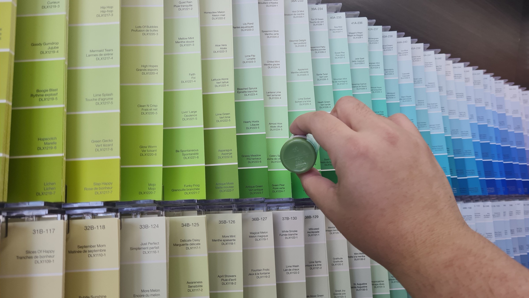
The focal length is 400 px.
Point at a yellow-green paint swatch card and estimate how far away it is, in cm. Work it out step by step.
Location: (258, 254)
Edge pixels: (257, 210), (260, 297)
Apparent size = sqrt((260 - 257)**2 + (297 - 210)**2) = 87 px
True size ~ 8.0 cm
Depth = focal length * true size / apparent size = 400 * 8.0 / 87 = 36.8 cm
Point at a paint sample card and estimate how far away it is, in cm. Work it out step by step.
Location: (359, 57)
Edge pixels: (354, 12), (369, 108)
Apparent size = sqrt((369 - 354)**2 + (108 - 12)**2) = 97 px
True size ~ 11.7 cm
Depth = focal length * true size / apparent size = 400 * 11.7 / 97 = 48.2 cm
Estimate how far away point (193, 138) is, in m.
0.36
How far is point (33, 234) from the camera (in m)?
0.28
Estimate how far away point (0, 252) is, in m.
0.27
